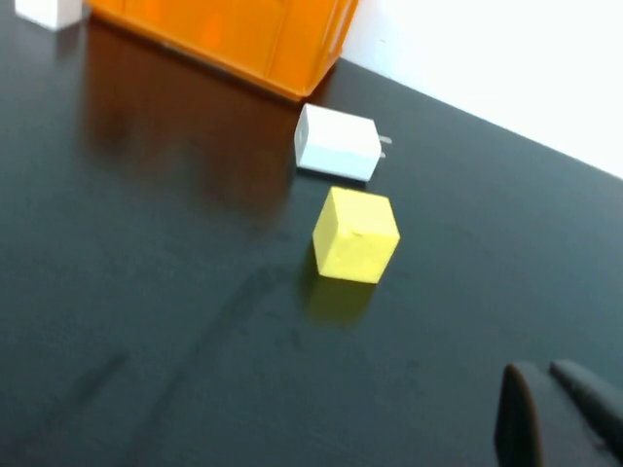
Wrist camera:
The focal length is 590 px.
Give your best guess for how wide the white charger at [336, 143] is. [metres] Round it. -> about 0.07 metres
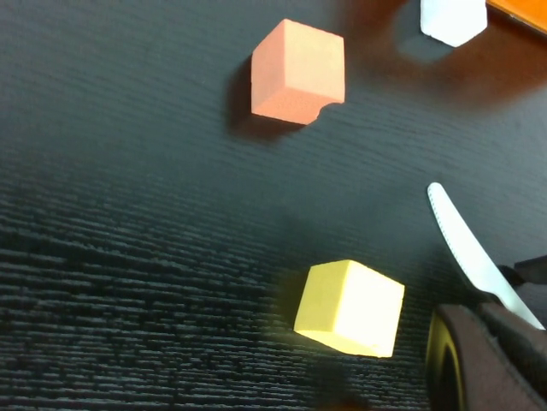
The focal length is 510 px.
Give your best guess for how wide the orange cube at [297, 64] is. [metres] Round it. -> about 0.05 metres
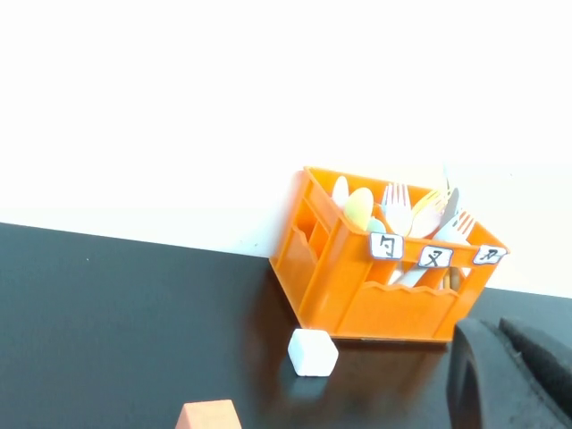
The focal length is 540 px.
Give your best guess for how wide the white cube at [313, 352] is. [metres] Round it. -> about 0.05 metres
